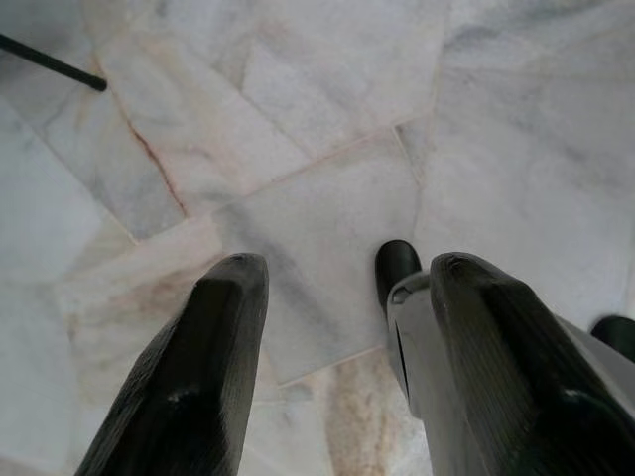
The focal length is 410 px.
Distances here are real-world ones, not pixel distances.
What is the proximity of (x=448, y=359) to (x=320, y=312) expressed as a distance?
56.8cm

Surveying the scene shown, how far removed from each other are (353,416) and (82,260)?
0.539 m

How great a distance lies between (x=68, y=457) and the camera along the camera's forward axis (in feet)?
2.227

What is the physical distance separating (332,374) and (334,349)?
0.039 metres

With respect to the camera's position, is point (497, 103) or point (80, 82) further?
point (80, 82)

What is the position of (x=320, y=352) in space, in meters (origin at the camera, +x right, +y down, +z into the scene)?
(-0.001, 0.186, 0.642)

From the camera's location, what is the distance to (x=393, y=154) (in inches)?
25.51

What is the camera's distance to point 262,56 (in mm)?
707

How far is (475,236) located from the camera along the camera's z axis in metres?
0.617

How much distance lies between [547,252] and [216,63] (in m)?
0.632

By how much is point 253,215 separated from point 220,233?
6.4cm

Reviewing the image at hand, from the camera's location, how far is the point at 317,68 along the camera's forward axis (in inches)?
27.02

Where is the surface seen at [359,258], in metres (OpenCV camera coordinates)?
(0.061, 0.036, 0.643)

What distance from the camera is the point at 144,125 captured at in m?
0.730

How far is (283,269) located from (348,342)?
15.6cm

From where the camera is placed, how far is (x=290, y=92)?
2.258 ft

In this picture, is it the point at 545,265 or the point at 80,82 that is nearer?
the point at 545,265

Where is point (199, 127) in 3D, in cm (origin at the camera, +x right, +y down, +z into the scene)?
(-21.3, -19.0, 70.8)

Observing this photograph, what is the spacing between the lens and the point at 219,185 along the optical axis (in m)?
0.689

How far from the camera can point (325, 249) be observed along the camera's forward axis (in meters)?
0.651
